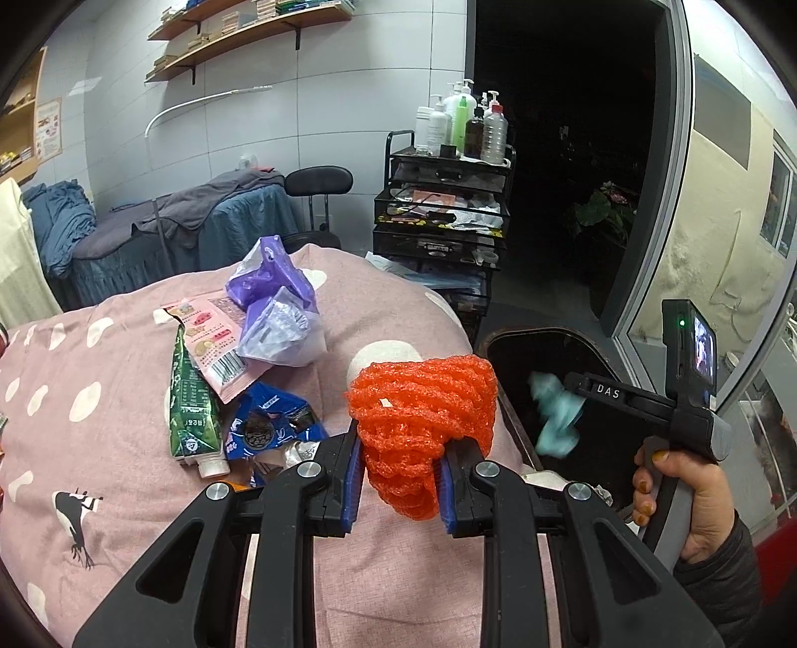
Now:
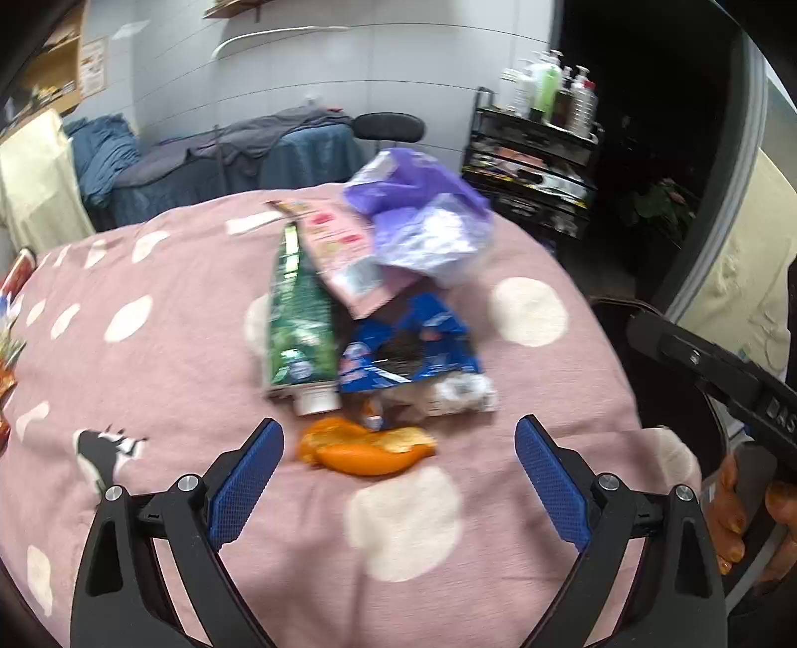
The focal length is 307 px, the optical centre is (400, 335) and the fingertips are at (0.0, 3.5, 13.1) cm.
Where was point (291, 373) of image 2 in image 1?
[185, 447]
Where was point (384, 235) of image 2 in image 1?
[247, 327]
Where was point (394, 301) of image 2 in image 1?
[253, 385]
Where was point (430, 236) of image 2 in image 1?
[270, 329]
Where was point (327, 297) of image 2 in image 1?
[206, 386]
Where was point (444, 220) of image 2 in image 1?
[280, 312]
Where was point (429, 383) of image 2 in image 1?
[283, 451]
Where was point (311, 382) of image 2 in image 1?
[200, 453]
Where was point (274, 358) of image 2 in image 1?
[173, 437]
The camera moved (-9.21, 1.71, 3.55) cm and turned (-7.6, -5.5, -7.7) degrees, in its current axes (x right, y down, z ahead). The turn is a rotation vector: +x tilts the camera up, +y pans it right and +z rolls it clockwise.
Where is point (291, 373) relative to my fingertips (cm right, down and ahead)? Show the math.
Same point in image 1: (185, 447)
Lens distortion: too large to triangulate
Depth ≈ 17.2 cm
Right of the camera ≈ -6.4 cm
Down from the camera ≈ 2.2 cm
From the fingertips = (right, down, depth) - fingertips = (-6.4, 2.2, 17.2) - (0.0, 3.5, 13.1) = (-6.4, -1.3, 4.1) cm
Between the fingers? no
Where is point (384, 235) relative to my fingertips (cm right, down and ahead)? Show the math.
Same point in image 1: (247, 327)
Lens distortion: too large to triangulate
Depth ≈ 21.1 cm
Right of the camera ≈ -1.1 cm
Down from the camera ≈ -7.2 cm
From the fingertips = (right, down, depth) - fingertips = (-1.1, -7.2, 21.1) - (0.0, 3.5, 13.1) = (-1.1, -10.7, 8.0) cm
Between the fingers? no
